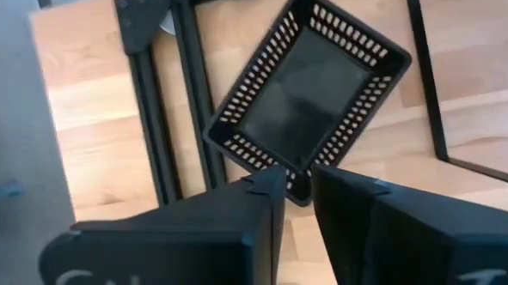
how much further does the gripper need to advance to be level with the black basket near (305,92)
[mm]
192
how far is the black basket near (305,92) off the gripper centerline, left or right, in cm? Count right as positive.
2.5
